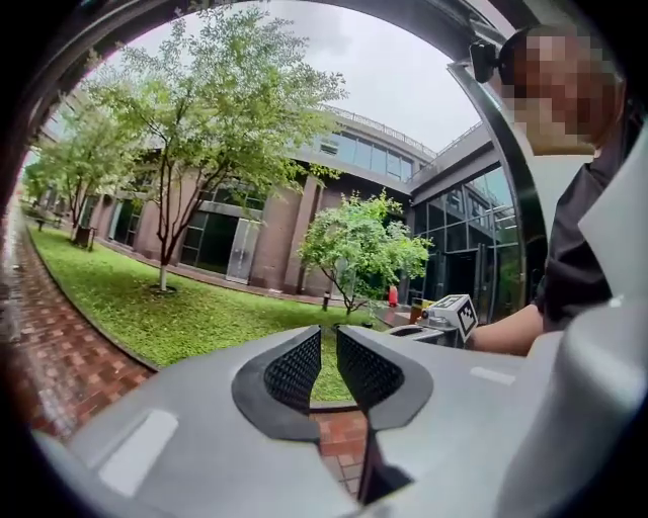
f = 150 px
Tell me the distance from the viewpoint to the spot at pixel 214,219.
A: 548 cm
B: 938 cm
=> A
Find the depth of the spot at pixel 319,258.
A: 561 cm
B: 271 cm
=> B
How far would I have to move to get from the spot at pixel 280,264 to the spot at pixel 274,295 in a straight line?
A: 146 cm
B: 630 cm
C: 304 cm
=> A
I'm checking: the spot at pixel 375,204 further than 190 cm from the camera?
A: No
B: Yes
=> B
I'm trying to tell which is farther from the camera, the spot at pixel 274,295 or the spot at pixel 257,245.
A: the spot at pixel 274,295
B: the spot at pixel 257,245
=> B
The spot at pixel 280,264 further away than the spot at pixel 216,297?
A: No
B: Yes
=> B
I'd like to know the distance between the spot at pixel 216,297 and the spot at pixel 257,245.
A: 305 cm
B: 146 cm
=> A
